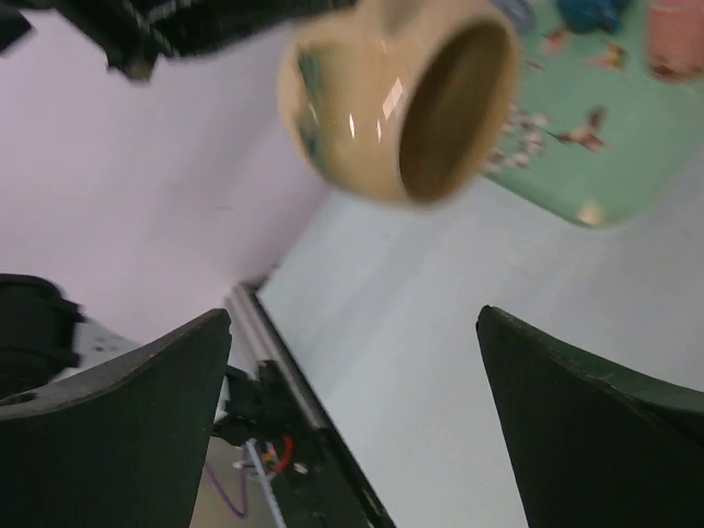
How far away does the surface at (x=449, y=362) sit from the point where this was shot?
Approximately 20.0 in.
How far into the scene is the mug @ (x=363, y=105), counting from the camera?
It's 6.2 in away.
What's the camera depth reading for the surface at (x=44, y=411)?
Roughly 2.5 in.
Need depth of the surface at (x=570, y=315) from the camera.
The surface at (x=570, y=315) sits about 17.4 in away.
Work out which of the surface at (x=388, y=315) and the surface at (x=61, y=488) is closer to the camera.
It looks like the surface at (x=61, y=488) is nearer.
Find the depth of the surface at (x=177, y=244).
It's 29.7 in away.
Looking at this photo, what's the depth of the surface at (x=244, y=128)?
27.6 in.
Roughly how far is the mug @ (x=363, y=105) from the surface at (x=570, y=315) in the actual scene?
That's roughly 14.7 in.
